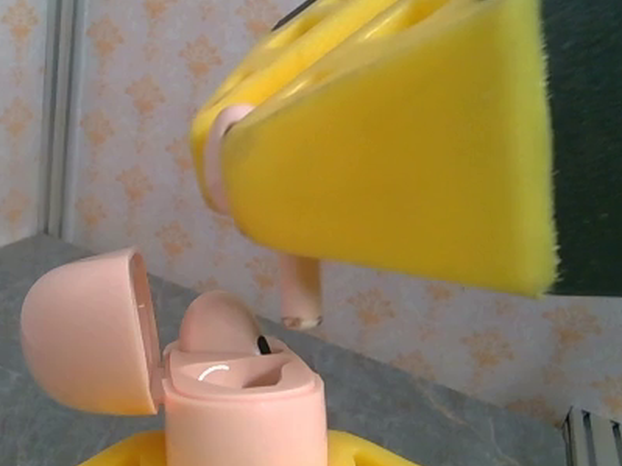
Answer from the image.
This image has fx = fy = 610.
[request] Any idea how far the pink earbud at [296, 293] is from the point at [480, 346] (cm)? No need to be exact. Format: JSON
[reply] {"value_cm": 69}
[request] How far from the camera would you say the pink earbud at [296, 293] is (cm)? No need to be exact. Format: JSON
[reply] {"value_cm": 9}
[request] Between the point at [39, 31] and the point at [320, 94], what's the distance (cm)? No need to be exact. Format: JSON
[reply] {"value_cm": 82}
